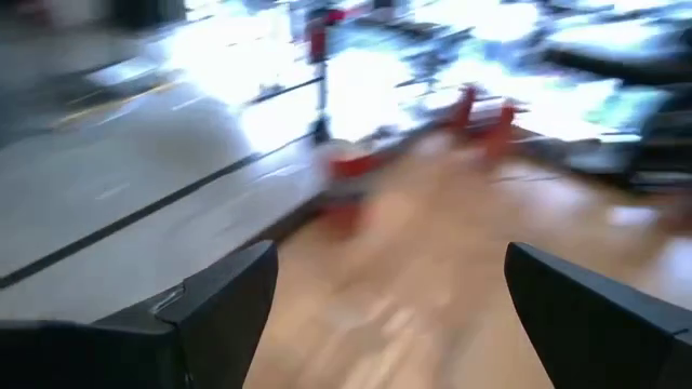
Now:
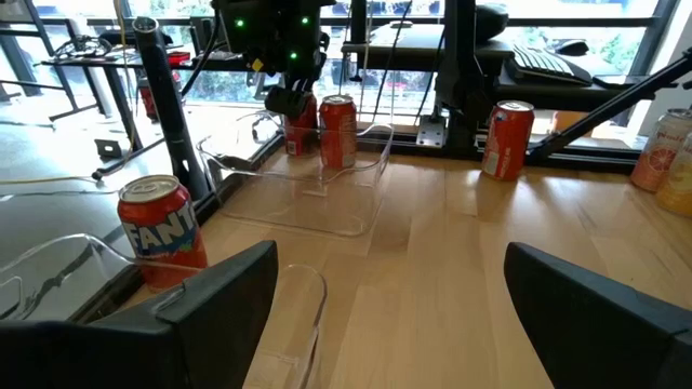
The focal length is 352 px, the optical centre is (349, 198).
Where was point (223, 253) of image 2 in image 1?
[378, 214]
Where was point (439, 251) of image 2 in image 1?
hidden
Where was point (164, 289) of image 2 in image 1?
[332, 229]
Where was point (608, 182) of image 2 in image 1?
out of view
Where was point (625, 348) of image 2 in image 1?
on the gripper
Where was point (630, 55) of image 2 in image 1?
out of view
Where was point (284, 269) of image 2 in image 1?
[429, 246]
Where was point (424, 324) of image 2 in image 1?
hidden
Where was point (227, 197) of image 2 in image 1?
[385, 164]
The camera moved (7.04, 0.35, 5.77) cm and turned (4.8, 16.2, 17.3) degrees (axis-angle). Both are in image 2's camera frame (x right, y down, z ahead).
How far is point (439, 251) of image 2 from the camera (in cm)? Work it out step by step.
Same point in image 1: hidden, so can't triangulate
Depth by eye ≈ 43.2 cm
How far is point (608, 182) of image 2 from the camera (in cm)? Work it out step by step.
Same point in image 1: out of view, so can't triangulate
Depth by eye ≈ 56.7 cm
